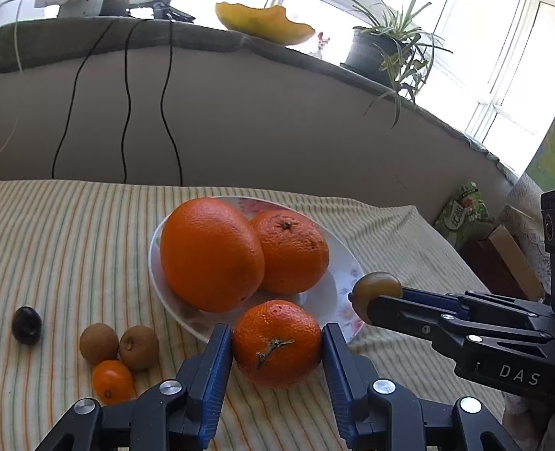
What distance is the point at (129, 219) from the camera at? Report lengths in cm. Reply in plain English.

The estimated depth of the point at (129, 219) from the camera is 26.1cm.

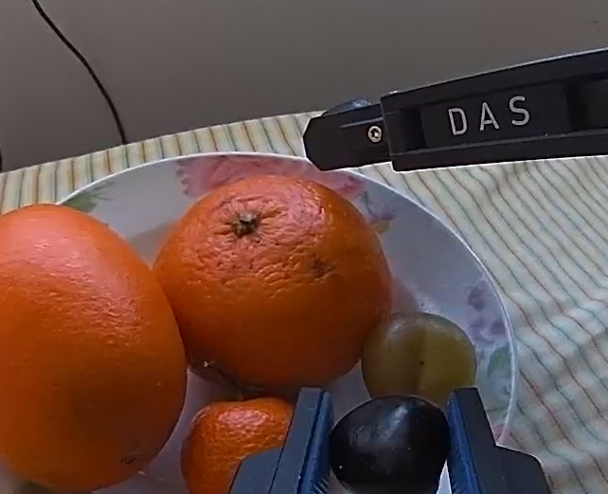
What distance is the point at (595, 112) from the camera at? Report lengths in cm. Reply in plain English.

The estimated depth of the point at (595, 112) from the camera is 9.2cm.

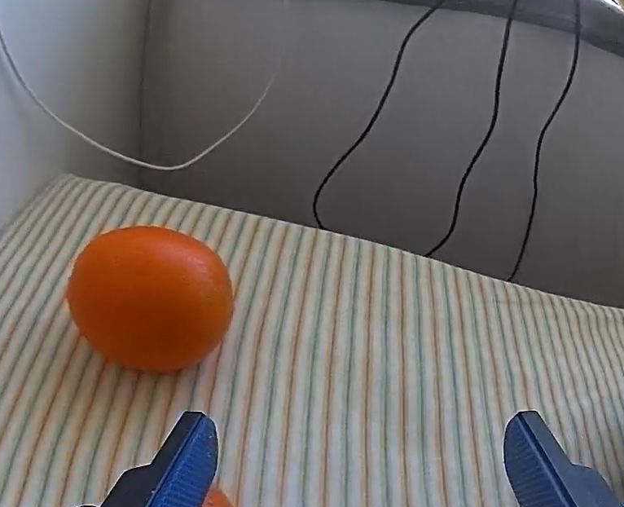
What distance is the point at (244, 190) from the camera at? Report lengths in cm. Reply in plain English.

The estimated depth of the point at (244, 190) from the camera is 48.5cm.

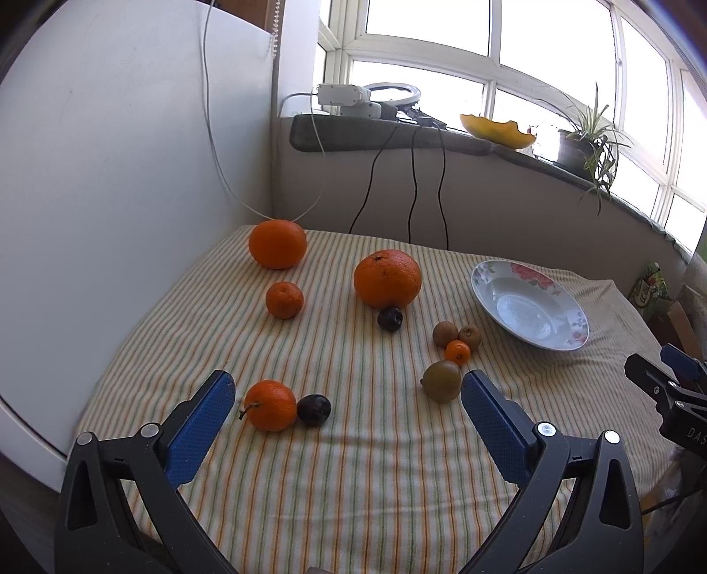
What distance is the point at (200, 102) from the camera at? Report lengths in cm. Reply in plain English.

The estimated depth of the point at (200, 102) from the camera is 25.8cm.

